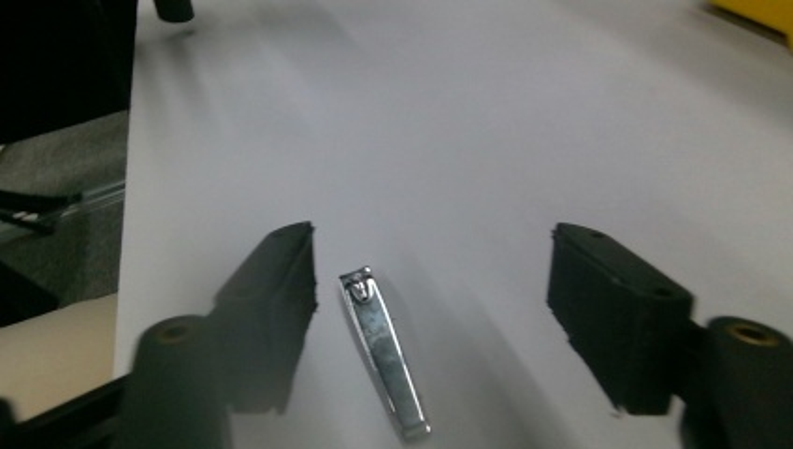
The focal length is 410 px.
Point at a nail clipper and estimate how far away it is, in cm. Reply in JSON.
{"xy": [384, 347], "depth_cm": 13.1}
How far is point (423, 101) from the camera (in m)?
0.221
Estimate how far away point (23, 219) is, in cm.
103.2
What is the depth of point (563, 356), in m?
0.128
